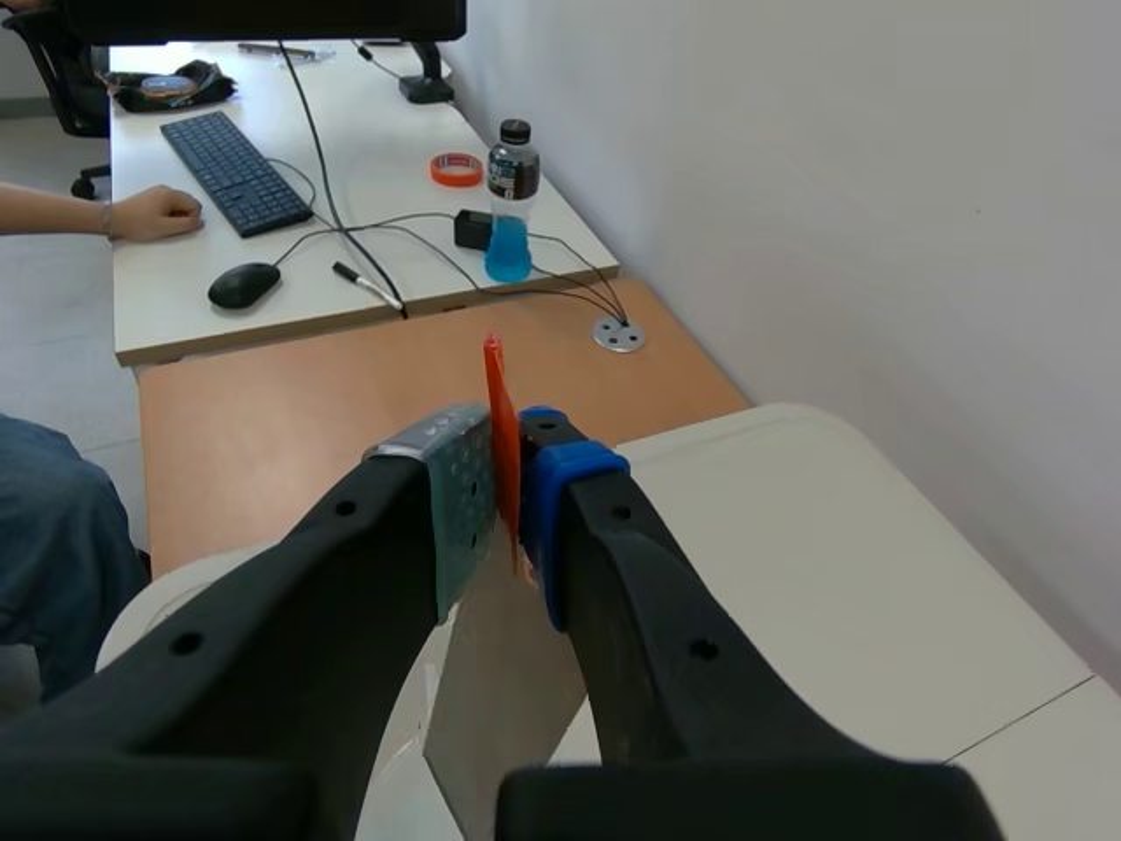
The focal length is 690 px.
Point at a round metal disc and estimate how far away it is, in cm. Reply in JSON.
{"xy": [617, 333], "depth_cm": 95.9}
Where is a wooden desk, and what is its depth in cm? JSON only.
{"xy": [296, 393], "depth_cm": 81.5}
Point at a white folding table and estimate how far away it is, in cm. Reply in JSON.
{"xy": [824, 561], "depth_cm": 46.6}
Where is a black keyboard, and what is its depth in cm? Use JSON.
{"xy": [233, 172], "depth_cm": 110.7}
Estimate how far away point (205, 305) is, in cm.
89.3
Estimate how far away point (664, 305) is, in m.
1.019
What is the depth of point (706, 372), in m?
0.924
